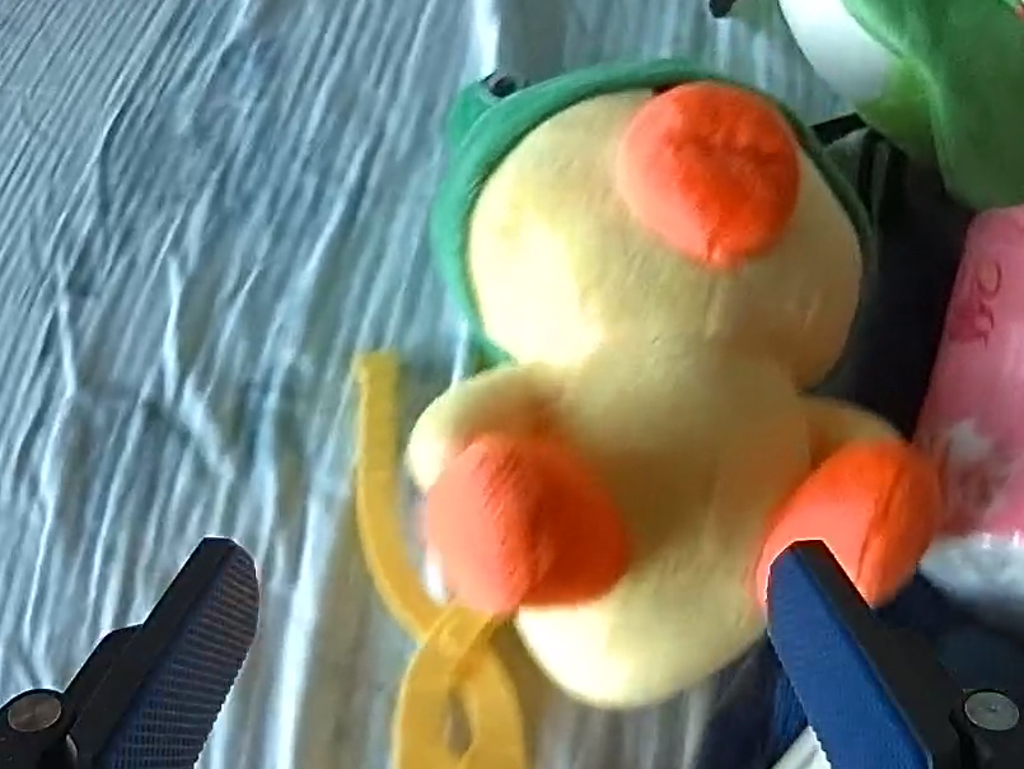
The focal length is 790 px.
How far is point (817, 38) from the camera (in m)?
0.263
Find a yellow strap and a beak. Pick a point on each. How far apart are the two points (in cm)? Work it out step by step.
Yellow strap: at (448, 690), depth ≈ 19.1 cm
Beak: at (715, 181), depth ≈ 17.3 cm
Offset in the image plane ≈ 14.3 cm
Depth offset = 19.1 − 17.3 = 1.8 cm
Straight-line distance = √(offset in the image plane² + depth offset²) = √(14.3² + 1.8²) = 14.4 cm
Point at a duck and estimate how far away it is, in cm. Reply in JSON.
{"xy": [645, 385], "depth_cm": 17.5}
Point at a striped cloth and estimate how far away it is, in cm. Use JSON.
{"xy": [47, 257], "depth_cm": 28.7}
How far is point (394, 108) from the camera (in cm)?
30.8
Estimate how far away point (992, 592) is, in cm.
17.8
